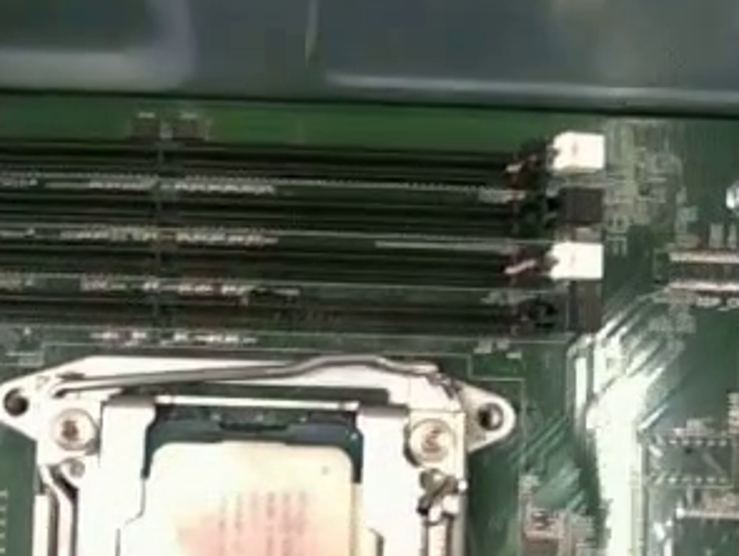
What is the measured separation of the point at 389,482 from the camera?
0.19 metres

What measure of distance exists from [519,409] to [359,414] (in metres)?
0.03

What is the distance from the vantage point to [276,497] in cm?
18.5

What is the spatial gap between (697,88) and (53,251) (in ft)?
0.43

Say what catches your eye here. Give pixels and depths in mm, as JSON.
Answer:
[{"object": "closed cpu cover", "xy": [66, 539], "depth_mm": 182}]

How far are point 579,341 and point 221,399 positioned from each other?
73 mm

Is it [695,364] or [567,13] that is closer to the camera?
[567,13]

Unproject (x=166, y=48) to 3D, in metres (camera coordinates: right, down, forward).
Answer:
(-0.038, -0.042, 0.188)

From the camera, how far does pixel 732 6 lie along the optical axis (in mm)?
171

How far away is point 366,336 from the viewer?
0.20 m

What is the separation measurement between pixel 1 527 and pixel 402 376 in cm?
8.4

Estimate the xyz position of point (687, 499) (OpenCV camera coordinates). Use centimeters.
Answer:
(6.4, 4.5, 20.2)

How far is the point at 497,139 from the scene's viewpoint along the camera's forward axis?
0.678 feet

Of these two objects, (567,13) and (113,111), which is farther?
(113,111)

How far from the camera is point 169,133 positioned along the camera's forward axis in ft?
0.66

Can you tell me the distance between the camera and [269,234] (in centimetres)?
20.0

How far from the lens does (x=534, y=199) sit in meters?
0.20
